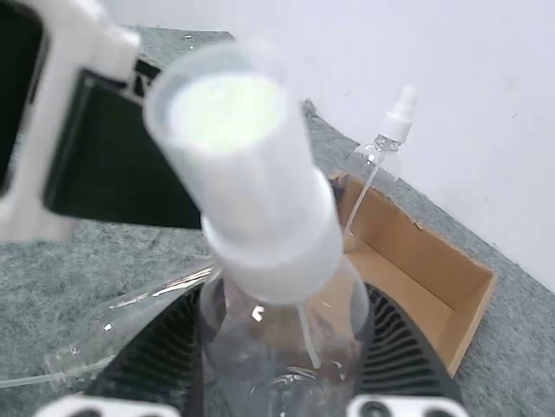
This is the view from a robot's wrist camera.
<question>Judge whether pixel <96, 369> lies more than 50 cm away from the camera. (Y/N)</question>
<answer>N</answer>
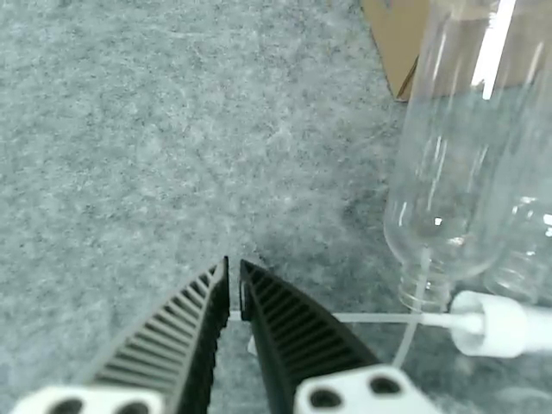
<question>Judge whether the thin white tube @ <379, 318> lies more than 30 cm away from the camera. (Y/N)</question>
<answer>N</answer>
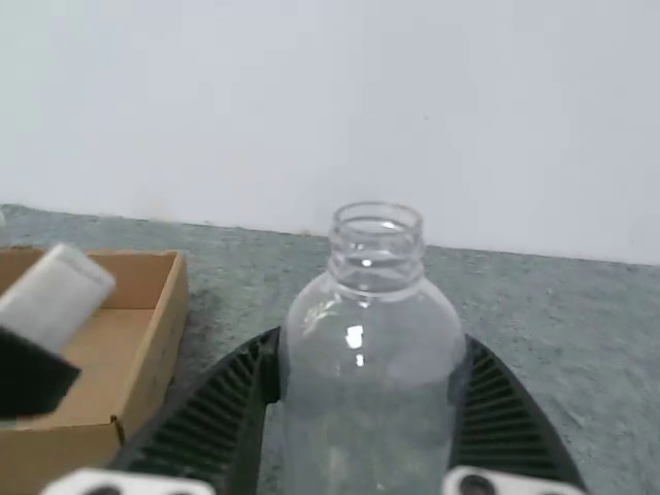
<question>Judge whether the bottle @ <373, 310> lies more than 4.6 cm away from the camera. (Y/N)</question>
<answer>Y</answer>
